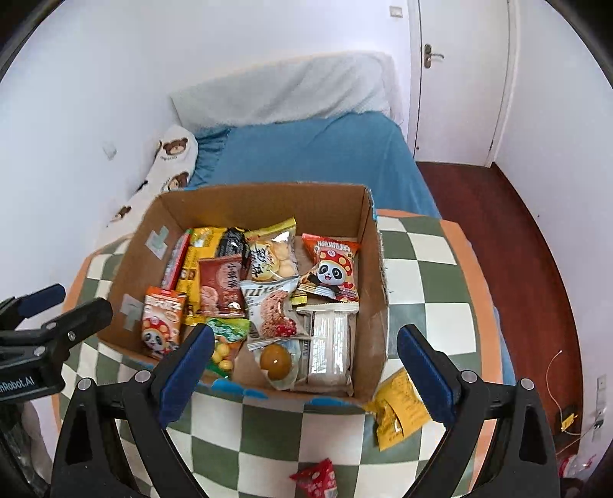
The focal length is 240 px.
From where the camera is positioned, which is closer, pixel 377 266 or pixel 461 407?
pixel 461 407

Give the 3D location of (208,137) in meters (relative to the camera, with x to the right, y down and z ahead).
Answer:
(-0.650, -0.839, 1.378)

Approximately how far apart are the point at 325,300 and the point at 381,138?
3.667 ft

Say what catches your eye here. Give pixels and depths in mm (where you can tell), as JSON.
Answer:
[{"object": "red packet", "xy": [316, 478]}, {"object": "yellow packet", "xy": [399, 408], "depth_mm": 217}]

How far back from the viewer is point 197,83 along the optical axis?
1.17m

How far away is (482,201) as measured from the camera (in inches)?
54.35

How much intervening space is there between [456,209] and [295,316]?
1591 mm

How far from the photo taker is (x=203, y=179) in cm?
113.9

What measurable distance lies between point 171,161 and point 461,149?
7.161ft

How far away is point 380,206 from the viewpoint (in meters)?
0.84

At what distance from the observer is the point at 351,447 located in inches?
8.65

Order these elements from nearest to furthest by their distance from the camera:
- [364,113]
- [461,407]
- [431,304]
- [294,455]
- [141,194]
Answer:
[461,407] → [294,455] → [431,304] → [141,194] → [364,113]

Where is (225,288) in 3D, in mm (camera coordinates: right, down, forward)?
(-102, 38, 298)

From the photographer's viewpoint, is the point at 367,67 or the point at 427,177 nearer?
the point at 367,67

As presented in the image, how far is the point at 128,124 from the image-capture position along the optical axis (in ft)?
3.00

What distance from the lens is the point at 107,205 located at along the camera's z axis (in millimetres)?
866

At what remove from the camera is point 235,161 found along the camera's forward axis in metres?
1.18

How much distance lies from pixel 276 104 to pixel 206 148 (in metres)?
0.54
